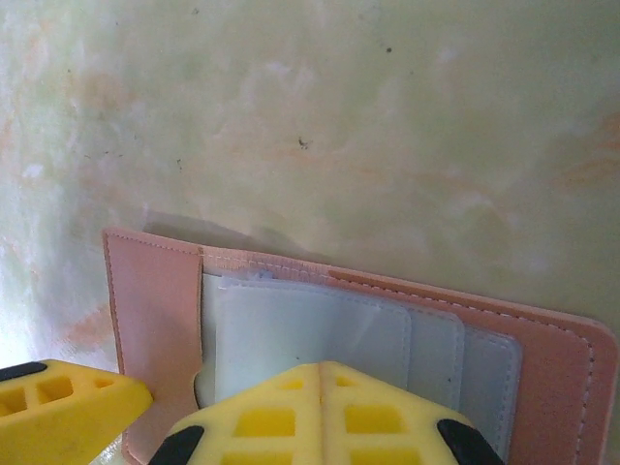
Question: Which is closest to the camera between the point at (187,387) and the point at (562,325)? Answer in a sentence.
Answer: The point at (562,325) is closest.

